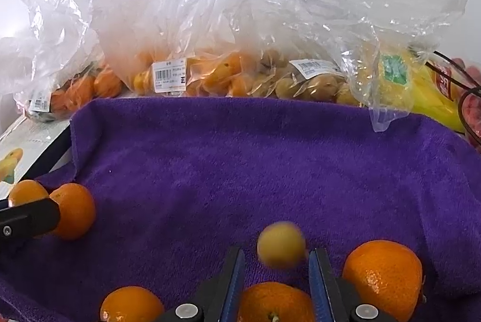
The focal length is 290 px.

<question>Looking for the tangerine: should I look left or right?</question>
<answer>right</answer>
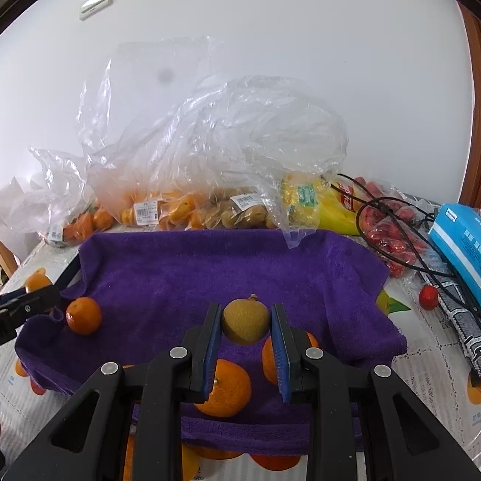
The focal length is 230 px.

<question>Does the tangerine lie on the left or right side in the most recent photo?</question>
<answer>left</answer>
